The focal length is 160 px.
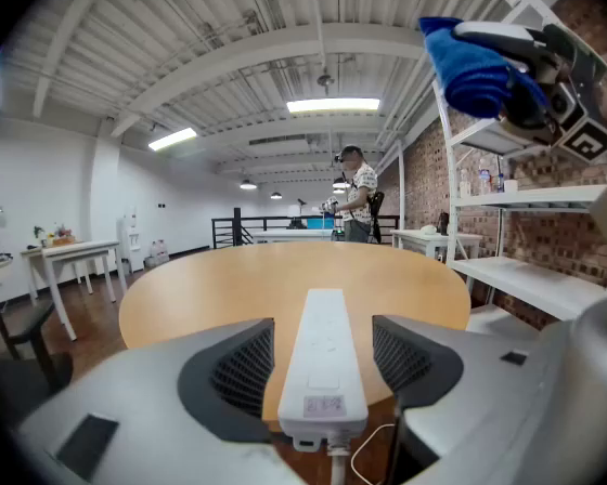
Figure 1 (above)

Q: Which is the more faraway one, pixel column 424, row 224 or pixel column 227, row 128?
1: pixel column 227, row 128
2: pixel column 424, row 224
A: 1
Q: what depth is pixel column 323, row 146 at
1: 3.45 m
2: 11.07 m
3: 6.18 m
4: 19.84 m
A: 1
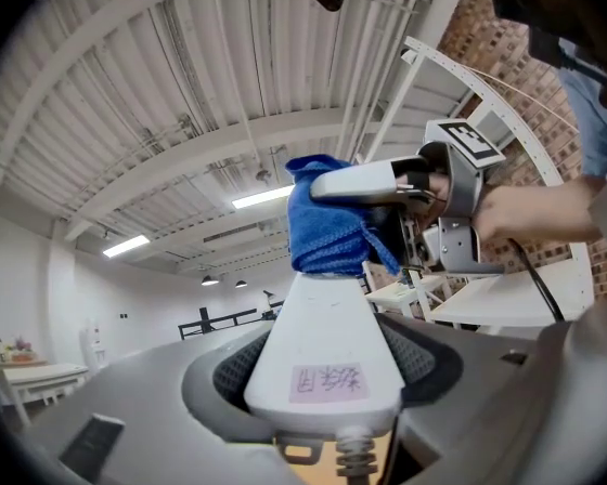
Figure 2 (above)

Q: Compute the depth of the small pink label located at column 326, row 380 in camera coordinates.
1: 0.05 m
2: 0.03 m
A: 1
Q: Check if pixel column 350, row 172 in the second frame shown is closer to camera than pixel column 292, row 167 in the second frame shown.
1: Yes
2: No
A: 1
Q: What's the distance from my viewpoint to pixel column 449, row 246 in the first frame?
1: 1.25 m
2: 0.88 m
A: 2
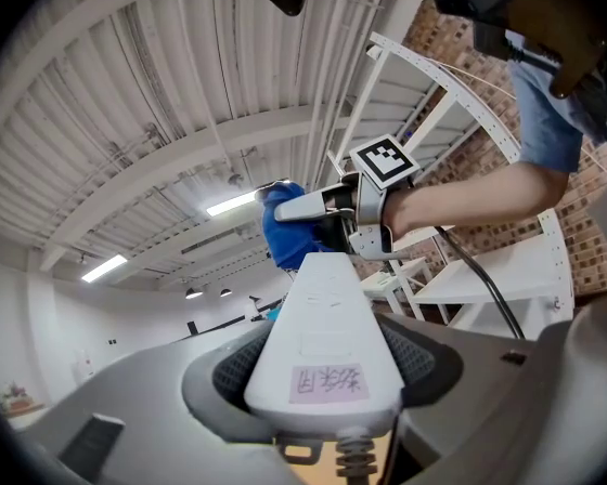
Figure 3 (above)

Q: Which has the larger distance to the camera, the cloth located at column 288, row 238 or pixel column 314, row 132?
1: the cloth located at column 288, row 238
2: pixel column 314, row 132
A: 2
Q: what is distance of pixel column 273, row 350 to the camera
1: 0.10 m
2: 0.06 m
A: 2
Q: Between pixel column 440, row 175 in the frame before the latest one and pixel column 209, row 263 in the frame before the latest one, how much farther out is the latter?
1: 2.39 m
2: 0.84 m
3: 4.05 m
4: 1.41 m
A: 3
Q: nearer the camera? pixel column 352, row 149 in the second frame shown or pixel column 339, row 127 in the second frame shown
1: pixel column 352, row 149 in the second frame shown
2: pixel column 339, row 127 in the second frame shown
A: 2
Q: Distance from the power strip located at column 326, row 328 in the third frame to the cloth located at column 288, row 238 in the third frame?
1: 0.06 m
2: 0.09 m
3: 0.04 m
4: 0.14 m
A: 4
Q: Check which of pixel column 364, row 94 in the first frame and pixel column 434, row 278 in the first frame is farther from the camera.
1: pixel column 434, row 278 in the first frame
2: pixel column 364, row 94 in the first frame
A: 2
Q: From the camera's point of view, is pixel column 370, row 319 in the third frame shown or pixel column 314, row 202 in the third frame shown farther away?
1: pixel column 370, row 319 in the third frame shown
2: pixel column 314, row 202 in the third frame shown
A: 2
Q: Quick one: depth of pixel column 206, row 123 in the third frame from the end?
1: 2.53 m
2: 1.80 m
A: 1
